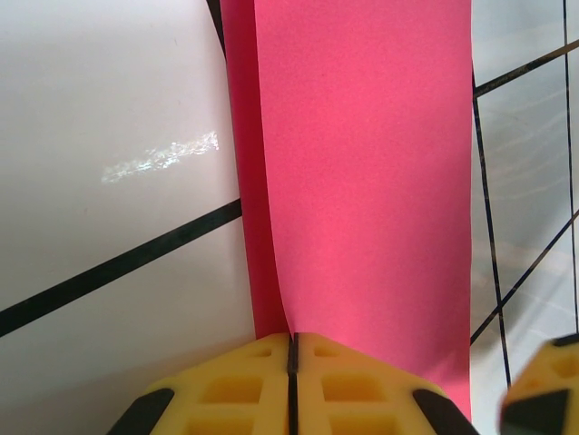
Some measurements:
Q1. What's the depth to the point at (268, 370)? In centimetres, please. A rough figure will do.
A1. The camera is 7 centimetres from the point at (268, 370).

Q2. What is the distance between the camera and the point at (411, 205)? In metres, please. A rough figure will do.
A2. Around 0.12 metres.

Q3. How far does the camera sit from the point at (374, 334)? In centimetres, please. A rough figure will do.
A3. 12 centimetres from the camera.

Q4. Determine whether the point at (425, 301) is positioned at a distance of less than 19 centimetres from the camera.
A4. yes

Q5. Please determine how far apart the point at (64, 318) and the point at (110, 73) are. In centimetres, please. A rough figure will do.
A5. Straight line: 5 centimetres.

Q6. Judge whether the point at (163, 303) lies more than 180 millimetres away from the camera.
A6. no

